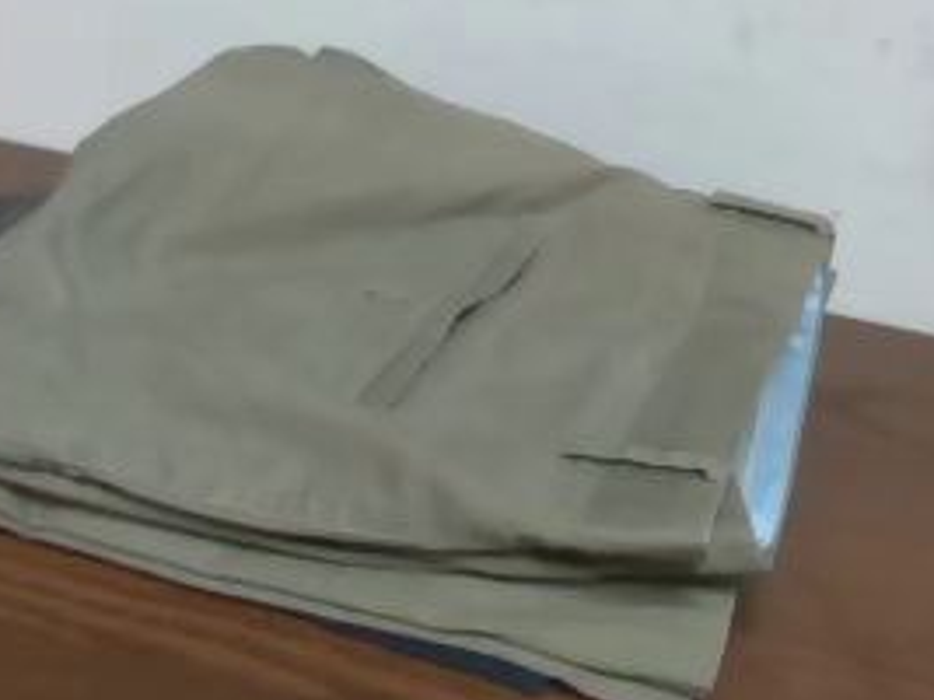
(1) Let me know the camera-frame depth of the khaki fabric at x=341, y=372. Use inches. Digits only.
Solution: 14.3
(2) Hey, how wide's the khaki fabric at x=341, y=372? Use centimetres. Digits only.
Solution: 26.3
